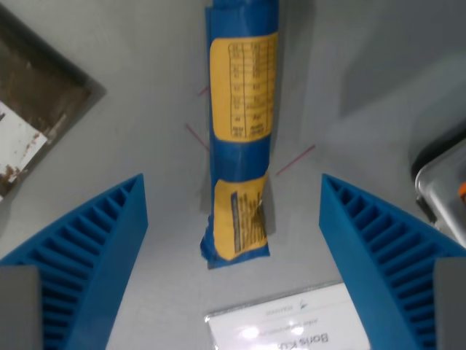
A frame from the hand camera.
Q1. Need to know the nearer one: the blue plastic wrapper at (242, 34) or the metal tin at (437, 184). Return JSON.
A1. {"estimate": "blue plastic wrapper"}

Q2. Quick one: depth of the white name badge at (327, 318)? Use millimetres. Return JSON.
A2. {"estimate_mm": 300}

